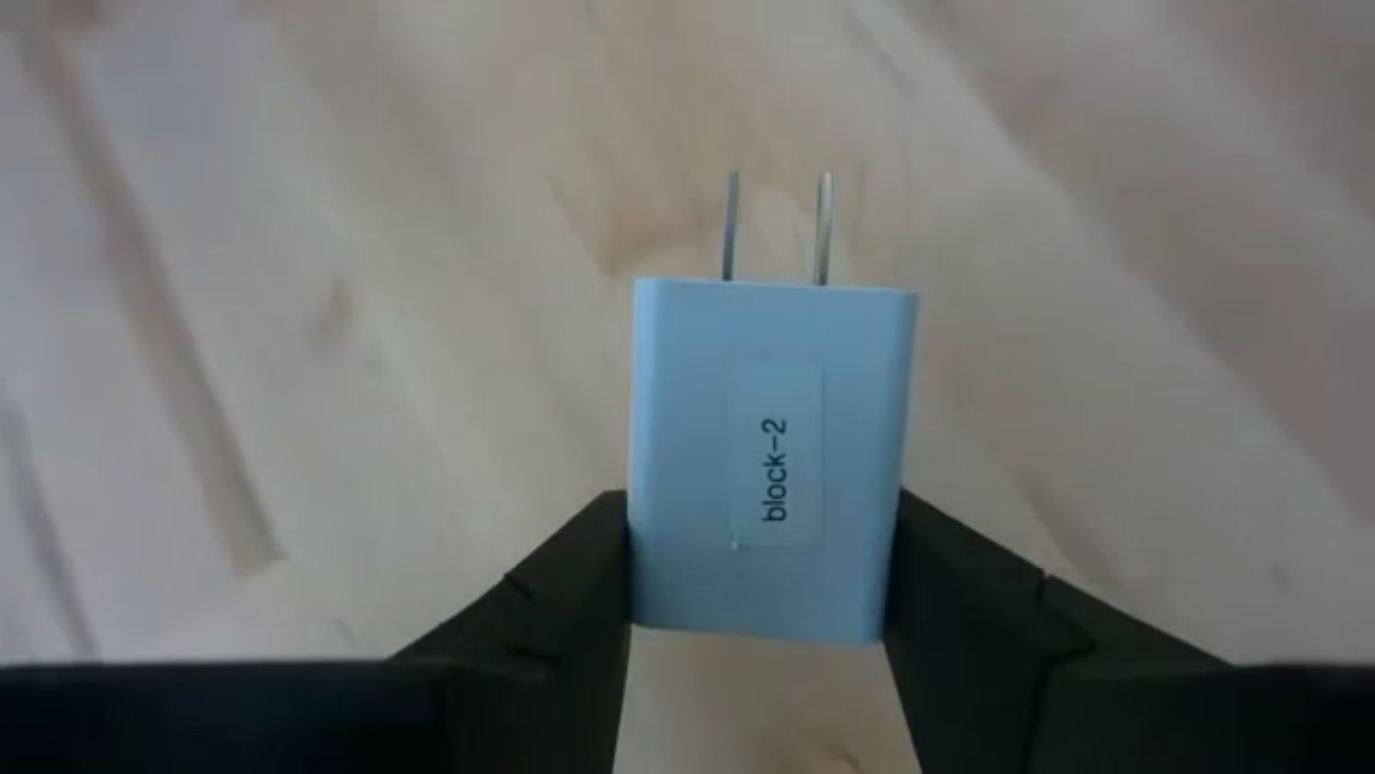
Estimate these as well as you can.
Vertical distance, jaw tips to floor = 0.9 inches
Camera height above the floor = 5.2 inches
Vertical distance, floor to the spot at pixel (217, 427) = 0.0 inches
